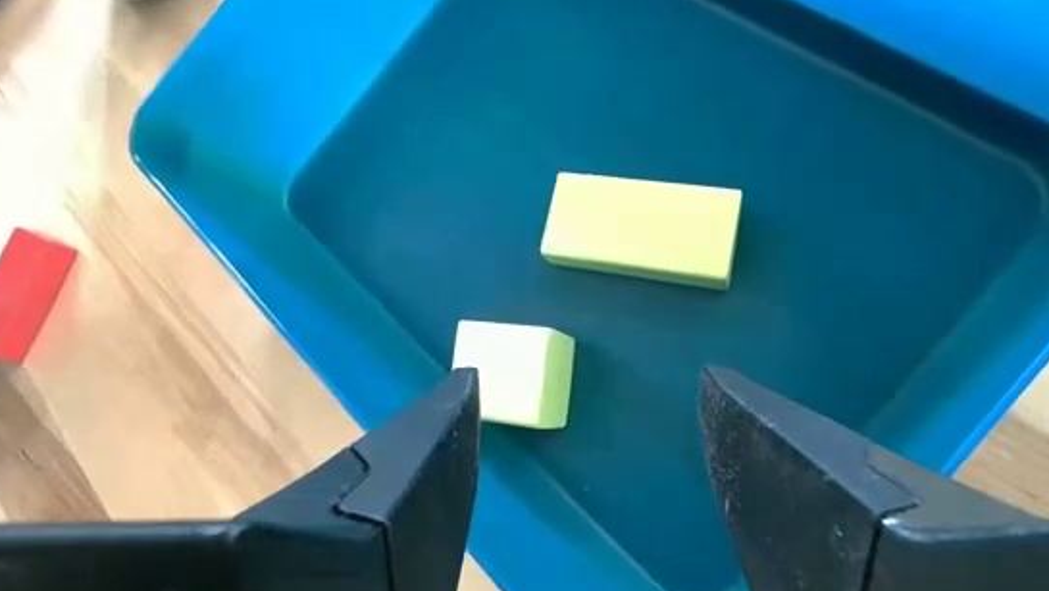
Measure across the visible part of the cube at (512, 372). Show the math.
Actual size ≈ 3.0 cm
Edge pixels: (507, 424), (517, 325)
Size in pixels = √((517 − 507)² + (424 − 325)²) = 100 px
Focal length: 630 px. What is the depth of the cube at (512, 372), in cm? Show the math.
Distance = focal length × actual size / size in pixels = 630 × 3.0 / 100 = 18.9 cm
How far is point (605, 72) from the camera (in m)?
0.24
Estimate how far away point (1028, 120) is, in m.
0.17
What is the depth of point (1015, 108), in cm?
17.4
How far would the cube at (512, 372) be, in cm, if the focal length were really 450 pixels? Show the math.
Distance = focal length × actual size / size in pixels = 450 × 3.0 / 100 = 13.5 cm
